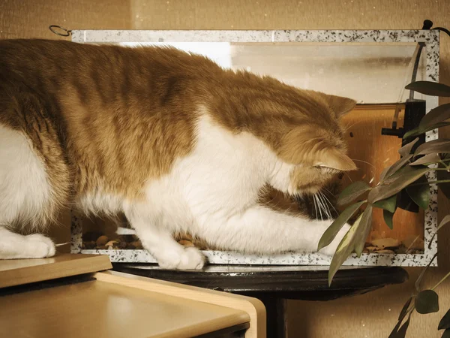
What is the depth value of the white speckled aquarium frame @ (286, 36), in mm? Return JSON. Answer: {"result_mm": 1004}
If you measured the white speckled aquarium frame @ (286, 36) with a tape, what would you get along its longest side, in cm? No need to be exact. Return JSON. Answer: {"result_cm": 52}
